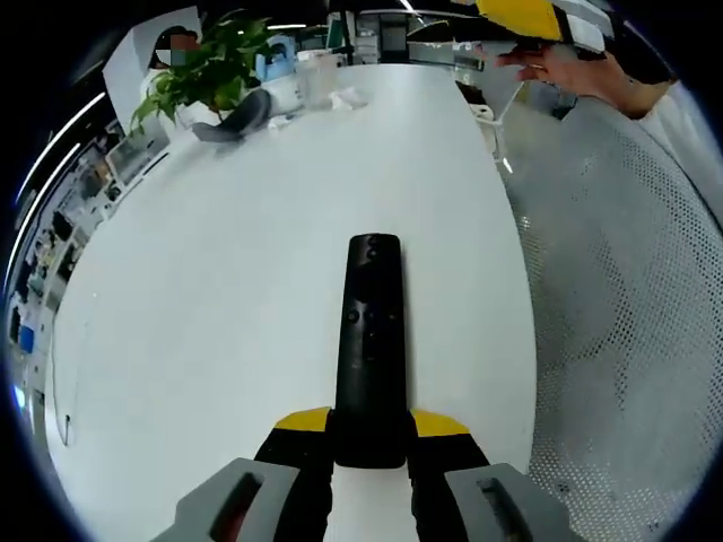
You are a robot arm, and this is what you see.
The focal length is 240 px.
What's the z-distance of the spot at pixel x=238, y=302 from the camera? A rough figure will do. 0.17 metres.
What's the z-distance of the long black remote control at x=371, y=339 from the camera? A rough figure will do. 0.12 metres.
What's the z-distance of the white table at x=226, y=282 from the camera? A rough figure will do. 0.18 metres.
What's the z-distance of the spot at pixel x=257, y=237 from the camera? A rough figure will do. 0.20 metres.
What's the z-distance of the spot at pixel x=320, y=213 from the camera? A rough figure will do. 0.21 metres.
What's the z-distance of the spot at pixel x=246, y=330 from the camera? A rough figure will do. 0.16 metres.
